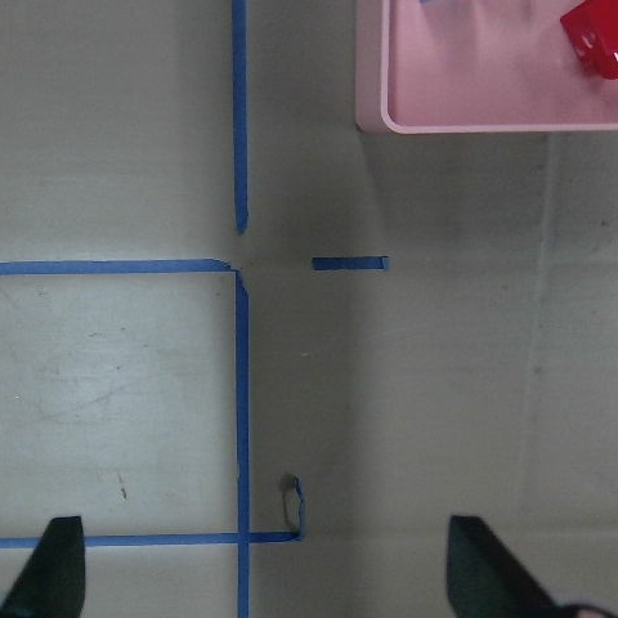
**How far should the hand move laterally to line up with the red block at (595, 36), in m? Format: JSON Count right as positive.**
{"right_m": 0.251}

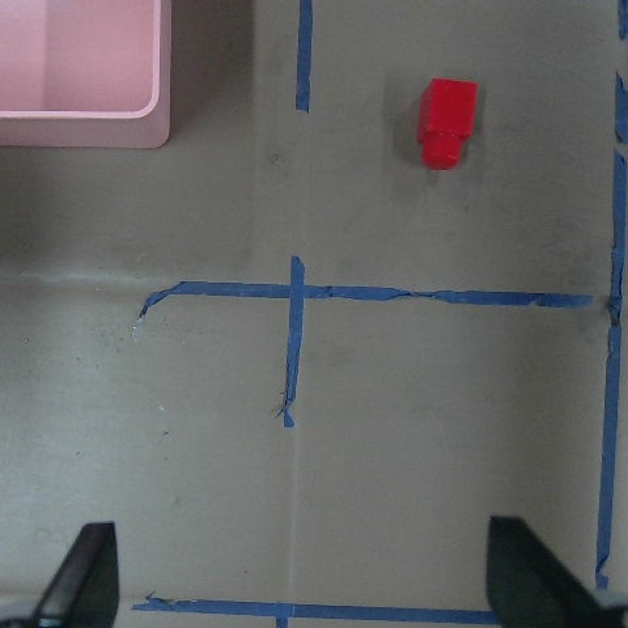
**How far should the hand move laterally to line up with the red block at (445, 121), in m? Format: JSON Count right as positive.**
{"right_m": 0.120}

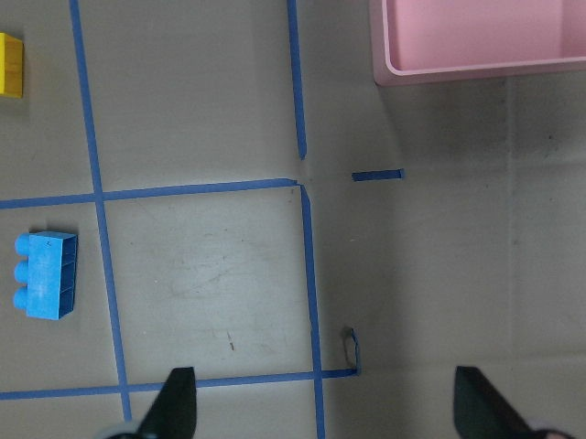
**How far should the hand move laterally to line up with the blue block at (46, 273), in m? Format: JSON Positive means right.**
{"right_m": -0.294}

